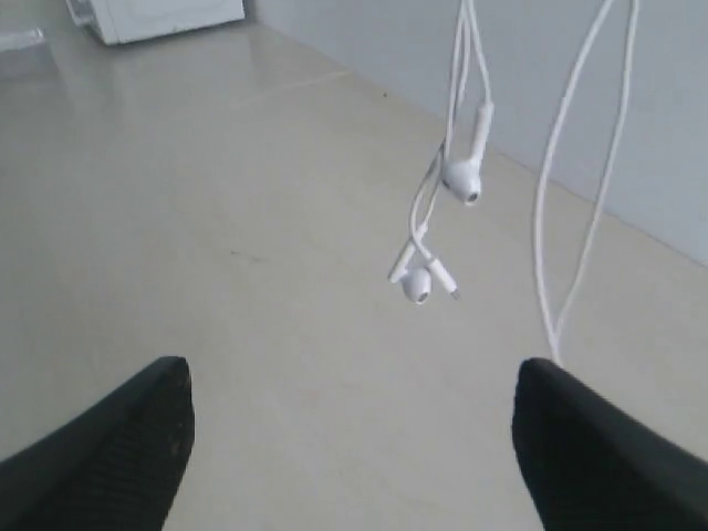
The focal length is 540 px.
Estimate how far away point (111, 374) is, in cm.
44.2
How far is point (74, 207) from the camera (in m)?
0.64
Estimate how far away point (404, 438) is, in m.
0.39
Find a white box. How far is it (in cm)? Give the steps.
Pixel: (167, 17)
Opposite edges: (74, 22), (229, 22)
Span in the image = 229 - 74 = 155 px
Real span: about 31.7 cm
Distance = focal length * real span / span in the image = 540 * 31.7 / 155 = 110.4 cm
